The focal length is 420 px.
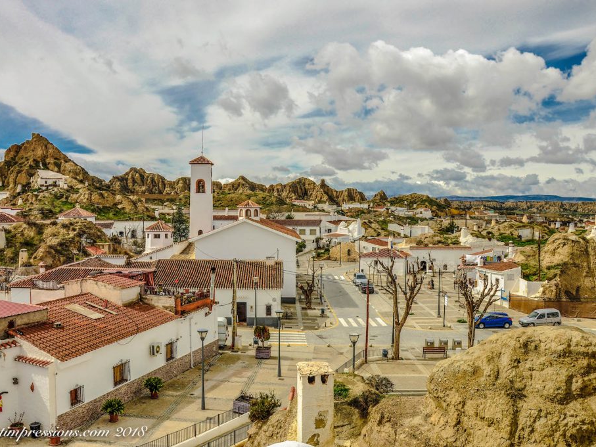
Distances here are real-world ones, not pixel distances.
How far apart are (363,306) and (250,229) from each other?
1204cm

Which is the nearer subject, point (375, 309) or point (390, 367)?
point (390, 367)

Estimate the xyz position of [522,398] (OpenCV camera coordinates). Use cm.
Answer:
(395, 308, 745)

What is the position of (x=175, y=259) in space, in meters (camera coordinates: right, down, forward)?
(-10.08, 3.00, 33.84)

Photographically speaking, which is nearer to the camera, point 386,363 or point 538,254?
point 386,363

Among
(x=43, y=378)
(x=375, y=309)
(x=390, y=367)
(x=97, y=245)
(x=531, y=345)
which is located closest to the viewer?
(x=531, y=345)

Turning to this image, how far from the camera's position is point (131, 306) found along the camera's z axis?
65.2 feet

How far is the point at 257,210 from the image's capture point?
157 feet

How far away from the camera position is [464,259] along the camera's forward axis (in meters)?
54.8

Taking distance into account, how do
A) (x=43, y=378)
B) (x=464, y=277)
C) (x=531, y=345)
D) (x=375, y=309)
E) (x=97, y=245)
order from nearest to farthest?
(x=531, y=345) < (x=43, y=378) < (x=464, y=277) < (x=375, y=309) < (x=97, y=245)

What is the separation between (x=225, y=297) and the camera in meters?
29.7

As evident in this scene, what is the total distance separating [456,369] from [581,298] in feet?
119

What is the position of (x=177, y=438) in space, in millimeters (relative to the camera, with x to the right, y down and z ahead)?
(-3793, 6726, 12937)

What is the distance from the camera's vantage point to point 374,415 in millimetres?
9366

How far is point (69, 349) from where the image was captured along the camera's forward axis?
44.9 ft

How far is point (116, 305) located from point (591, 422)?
17889 millimetres

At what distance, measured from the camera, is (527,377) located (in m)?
7.65

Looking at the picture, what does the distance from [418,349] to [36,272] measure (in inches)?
1367

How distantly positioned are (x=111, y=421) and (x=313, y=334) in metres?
15.5

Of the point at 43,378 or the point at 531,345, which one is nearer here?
the point at 531,345

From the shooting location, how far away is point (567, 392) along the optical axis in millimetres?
7212

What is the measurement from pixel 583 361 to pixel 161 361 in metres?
16.0

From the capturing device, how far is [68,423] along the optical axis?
13.2 metres
